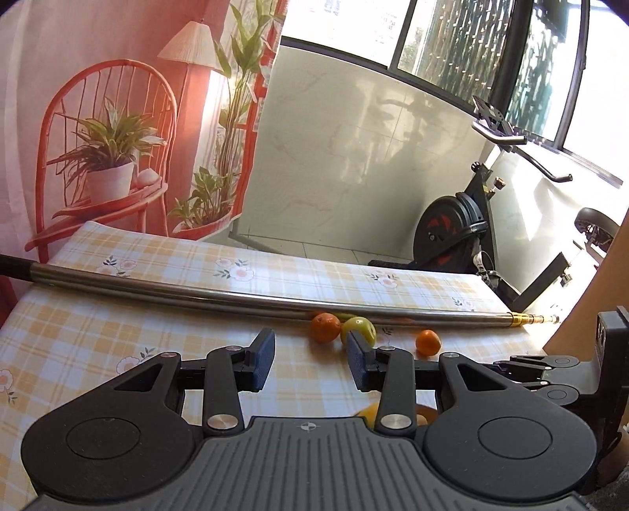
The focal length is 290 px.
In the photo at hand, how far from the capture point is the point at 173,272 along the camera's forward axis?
1.327 feet

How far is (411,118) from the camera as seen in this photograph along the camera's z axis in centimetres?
131.4

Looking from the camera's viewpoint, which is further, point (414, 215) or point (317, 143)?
point (414, 215)

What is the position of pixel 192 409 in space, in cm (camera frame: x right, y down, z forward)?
(-11.2, 13.7, 24.4)

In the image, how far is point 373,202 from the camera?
1.553 m

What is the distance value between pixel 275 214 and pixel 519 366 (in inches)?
53.58

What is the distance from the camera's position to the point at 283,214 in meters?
1.496

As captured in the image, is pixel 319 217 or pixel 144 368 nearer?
pixel 144 368

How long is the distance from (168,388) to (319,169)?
1425 mm

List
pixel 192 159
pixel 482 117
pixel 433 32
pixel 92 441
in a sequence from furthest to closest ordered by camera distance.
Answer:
pixel 433 32
pixel 482 117
pixel 192 159
pixel 92 441

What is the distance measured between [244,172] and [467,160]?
126.5 cm

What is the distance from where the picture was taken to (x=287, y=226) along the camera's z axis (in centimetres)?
153.6

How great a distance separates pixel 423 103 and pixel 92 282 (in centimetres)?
156.5

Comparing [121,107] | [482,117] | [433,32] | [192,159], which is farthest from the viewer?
[433,32]

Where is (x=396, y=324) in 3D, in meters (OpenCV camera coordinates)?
(0.131, 0.087, 0.424)

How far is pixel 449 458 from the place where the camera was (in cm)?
4.5

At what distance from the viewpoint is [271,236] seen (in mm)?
1547

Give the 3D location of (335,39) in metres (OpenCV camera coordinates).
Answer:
(0.131, -1.129, 1.138)

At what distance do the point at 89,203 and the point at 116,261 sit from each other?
0.271 m

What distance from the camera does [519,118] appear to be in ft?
4.112

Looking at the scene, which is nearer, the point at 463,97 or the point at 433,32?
the point at 433,32

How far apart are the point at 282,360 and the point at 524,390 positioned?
0.961 feet

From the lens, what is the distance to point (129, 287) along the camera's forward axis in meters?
0.323
